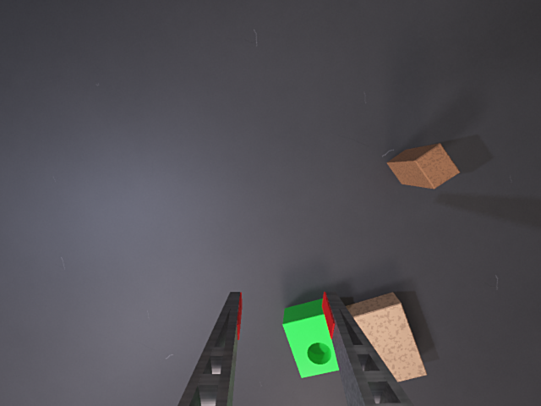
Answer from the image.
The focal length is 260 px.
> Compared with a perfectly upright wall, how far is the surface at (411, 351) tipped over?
90 degrees
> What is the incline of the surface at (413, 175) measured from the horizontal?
90 degrees
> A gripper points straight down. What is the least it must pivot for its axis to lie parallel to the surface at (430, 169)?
90 degrees
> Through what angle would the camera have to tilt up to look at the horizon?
80 degrees
